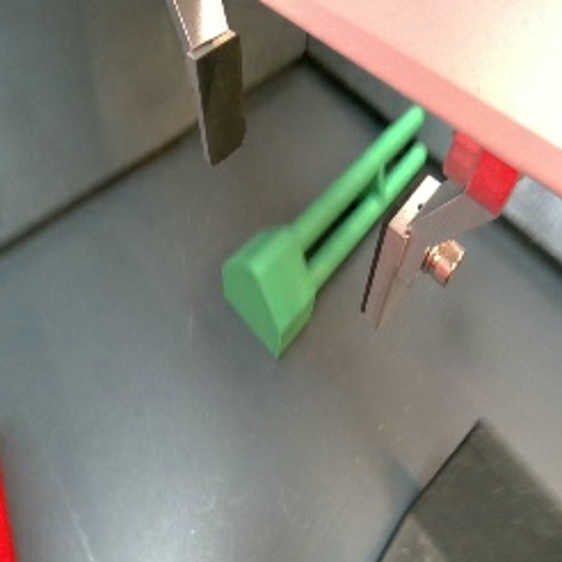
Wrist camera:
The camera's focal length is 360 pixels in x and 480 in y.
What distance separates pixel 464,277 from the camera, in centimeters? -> 20.9 cm.
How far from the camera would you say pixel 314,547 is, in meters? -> 0.143 m.
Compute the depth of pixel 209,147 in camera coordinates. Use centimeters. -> 14.9 cm.
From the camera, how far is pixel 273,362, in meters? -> 0.177 m.
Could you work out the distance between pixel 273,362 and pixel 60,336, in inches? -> 4.2 in.
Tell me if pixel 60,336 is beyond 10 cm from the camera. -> Yes.
